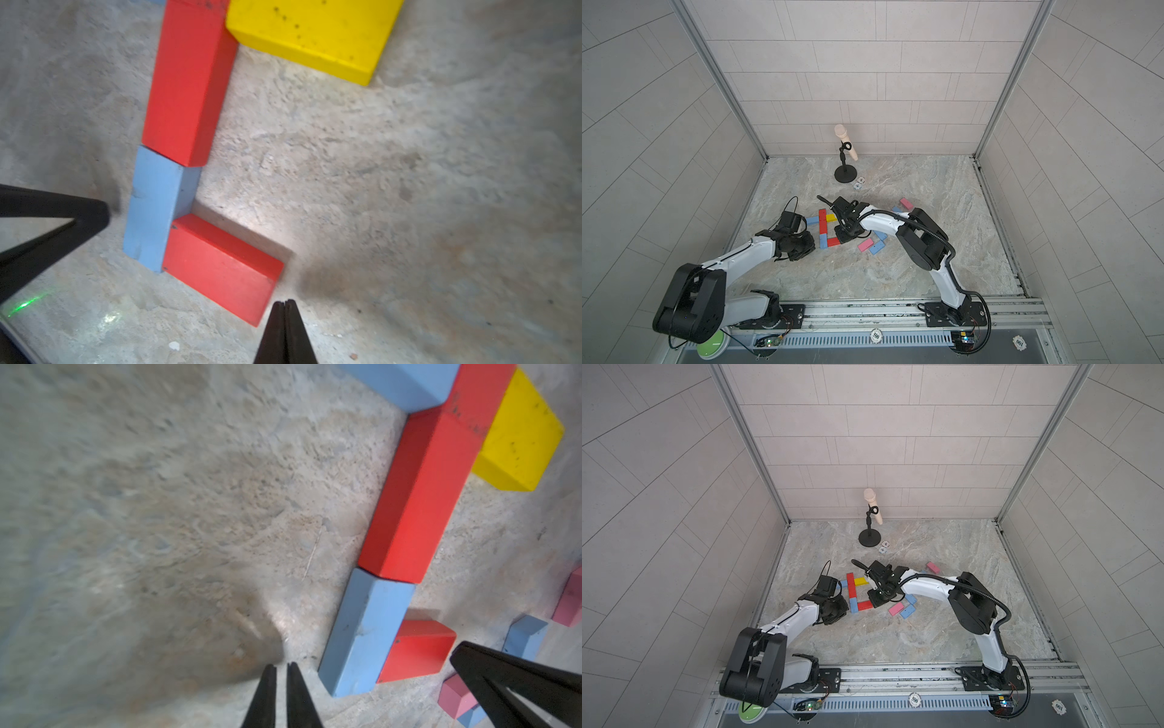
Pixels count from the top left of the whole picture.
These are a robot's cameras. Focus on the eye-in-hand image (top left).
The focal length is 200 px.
Query: The red block at (221, 268): how long? I need it in centimetres.
Result: 6.1
Query: what is distance of the red block at (221, 268) to the camera
I need it in centimetres.
Result: 10.2
